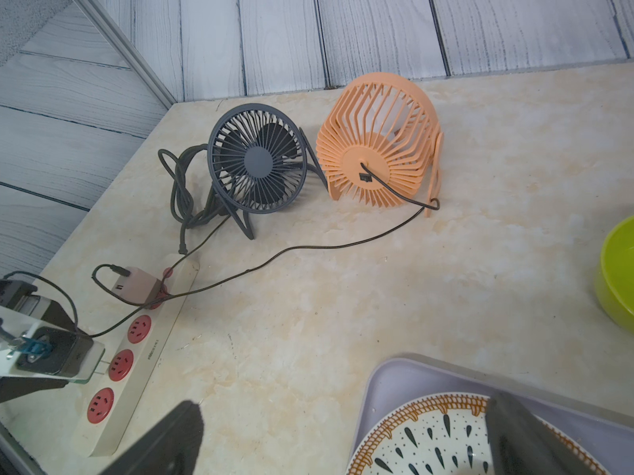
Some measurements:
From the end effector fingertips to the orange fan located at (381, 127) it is 10.5 in.
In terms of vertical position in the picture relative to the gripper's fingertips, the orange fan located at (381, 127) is further up.
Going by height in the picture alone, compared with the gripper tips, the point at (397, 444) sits lower.
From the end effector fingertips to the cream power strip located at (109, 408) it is 14.6 in.
